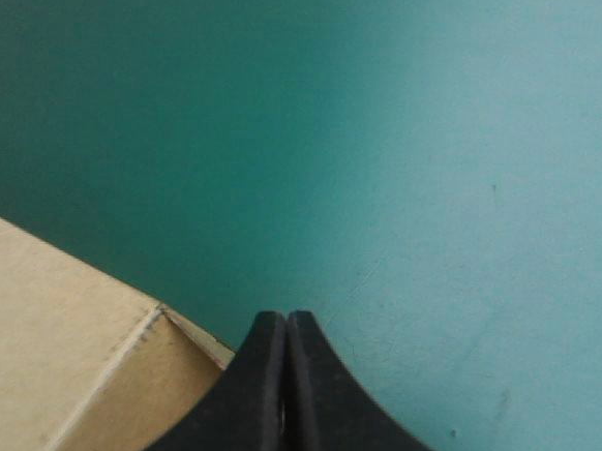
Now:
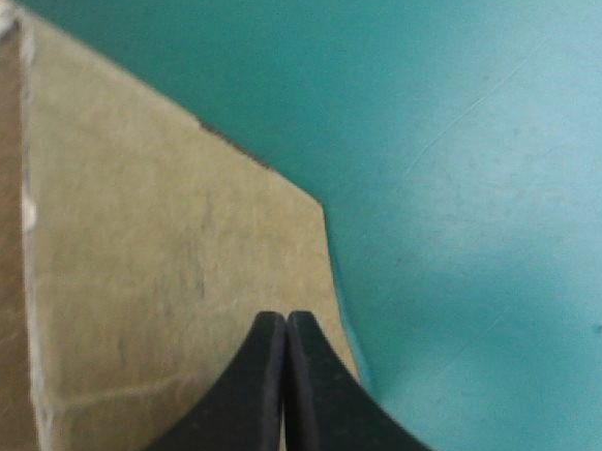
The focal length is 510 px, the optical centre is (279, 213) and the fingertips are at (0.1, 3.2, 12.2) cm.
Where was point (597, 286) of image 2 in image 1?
[449, 405]
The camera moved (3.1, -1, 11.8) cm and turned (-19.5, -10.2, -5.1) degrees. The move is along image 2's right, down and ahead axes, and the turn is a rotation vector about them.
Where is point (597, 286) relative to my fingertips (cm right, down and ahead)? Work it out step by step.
Same point in image 1: (449, 405)
Lens distortion: small
Without the rotation = (449, 405) rotated by (19.5, 10.2, 5.1) degrees = (530, 248)
Parallax in x = 530 - 597 = -67 px
Pixels from centre = 530 - 279 = 251 px
Depth = (focal length · move right - pixels from centre · move ahead) / parallax = (510 · 3.1 - 251 · 11.8) / (-67) = (1581 - 2961.8) / (-67) = -1380.8 / (-67) = 20.6 cm
Right of the camera ≈ 12.7 cm
Down from the camera ≈ 2.9 cm
Offset = (right, down, depth) - fingertips = (12.7, 2.9, 20.6) - (0.1, 3.2, 12.2) = (12.6, -0.3, 8.4) cm
Between the fingers? no
